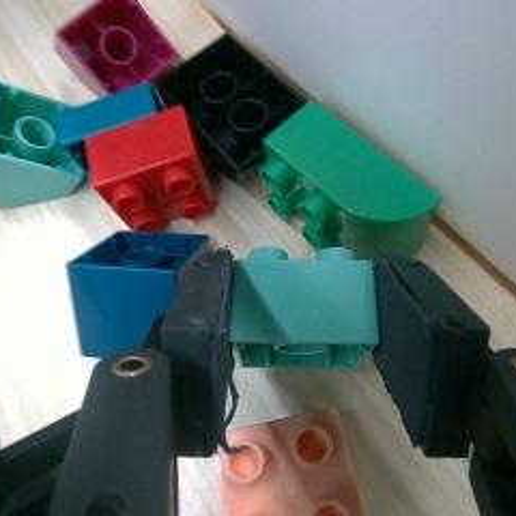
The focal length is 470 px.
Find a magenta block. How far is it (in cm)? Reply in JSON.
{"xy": [115, 48], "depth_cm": 17.9}
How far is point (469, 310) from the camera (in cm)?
7.6
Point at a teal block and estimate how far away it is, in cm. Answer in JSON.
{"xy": [26, 173], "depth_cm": 15.7}
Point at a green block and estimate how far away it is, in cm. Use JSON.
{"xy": [304, 321], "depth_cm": 9.4}
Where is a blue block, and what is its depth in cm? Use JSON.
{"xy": [82, 121], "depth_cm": 14.4}
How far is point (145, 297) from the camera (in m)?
0.113
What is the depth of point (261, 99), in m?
0.151
